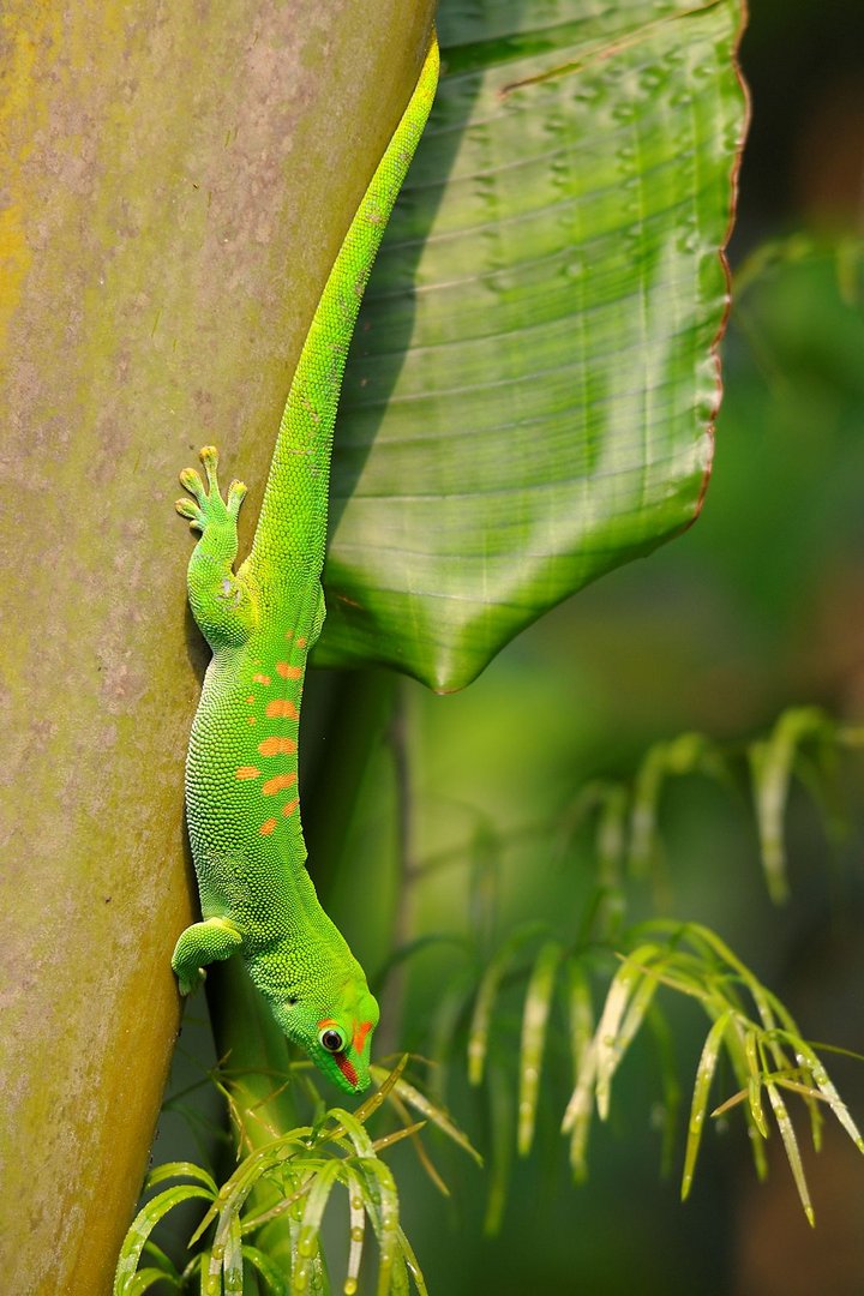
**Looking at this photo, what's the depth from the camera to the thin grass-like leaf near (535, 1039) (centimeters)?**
45.3

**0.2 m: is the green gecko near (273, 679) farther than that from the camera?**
Yes.

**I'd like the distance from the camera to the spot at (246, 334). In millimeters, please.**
367

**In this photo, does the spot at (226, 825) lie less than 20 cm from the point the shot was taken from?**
No.

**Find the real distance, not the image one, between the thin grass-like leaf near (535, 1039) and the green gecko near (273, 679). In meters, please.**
0.117

